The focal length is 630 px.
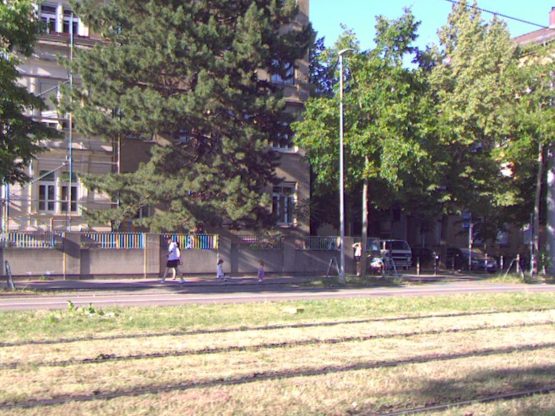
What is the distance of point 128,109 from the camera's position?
25837 mm

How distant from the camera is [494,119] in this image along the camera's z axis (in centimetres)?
3444

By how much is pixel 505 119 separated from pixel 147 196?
1950cm

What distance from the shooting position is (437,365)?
6.91 m

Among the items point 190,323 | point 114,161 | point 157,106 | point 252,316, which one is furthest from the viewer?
point 114,161

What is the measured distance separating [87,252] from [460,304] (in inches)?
611

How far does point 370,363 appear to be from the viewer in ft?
22.7

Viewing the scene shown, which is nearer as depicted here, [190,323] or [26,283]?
[190,323]

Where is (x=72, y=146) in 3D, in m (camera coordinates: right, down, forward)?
(-10.64, -3.10, 31.85)

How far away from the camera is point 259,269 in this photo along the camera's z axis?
26.2 metres

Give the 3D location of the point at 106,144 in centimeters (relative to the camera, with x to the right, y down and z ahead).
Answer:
(-922, -330, 3313)

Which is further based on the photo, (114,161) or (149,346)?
(114,161)

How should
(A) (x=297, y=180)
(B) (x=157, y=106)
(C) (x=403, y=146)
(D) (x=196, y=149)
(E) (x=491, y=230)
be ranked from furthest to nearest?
(E) (x=491, y=230)
(A) (x=297, y=180)
(D) (x=196, y=149)
(B) (x=157, y=106)
(C) (x=403, y=146)

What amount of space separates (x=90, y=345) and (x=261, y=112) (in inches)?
908

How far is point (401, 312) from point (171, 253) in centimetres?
1359

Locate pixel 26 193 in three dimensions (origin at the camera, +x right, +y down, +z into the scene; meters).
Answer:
(-12.71, -0.73, 30.55)

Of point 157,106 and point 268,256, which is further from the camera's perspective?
point 268,256

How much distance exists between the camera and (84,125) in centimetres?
2655

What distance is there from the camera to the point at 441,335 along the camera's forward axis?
901 centimetres

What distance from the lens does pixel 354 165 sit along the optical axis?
2651cm

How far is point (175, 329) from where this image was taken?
8721 mm

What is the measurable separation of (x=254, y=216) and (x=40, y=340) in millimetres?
22040

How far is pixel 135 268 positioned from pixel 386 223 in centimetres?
4074
